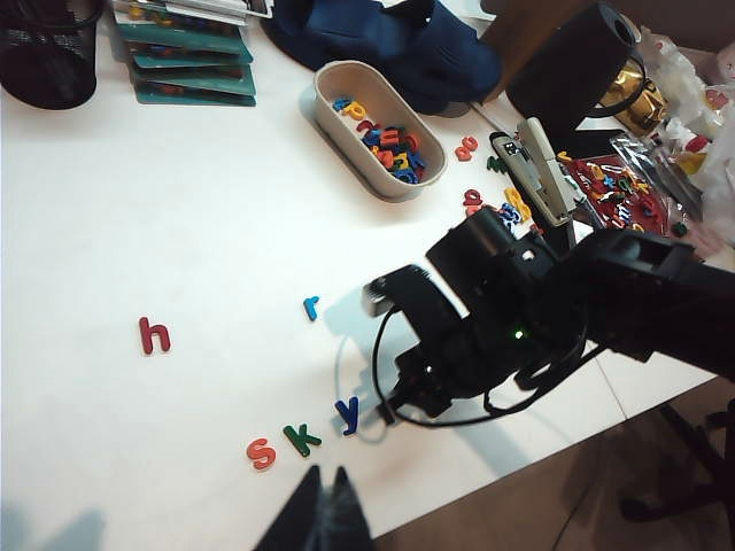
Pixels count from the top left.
Looking at the beige bowl seen at column 340, row 79, would the red letter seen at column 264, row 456 have to come closer to the camera or go farther from it to end up there? -> farther
Tell me if the red letter is up or down from the beige bowl seen at column 340, row 79 in this photo. -> down
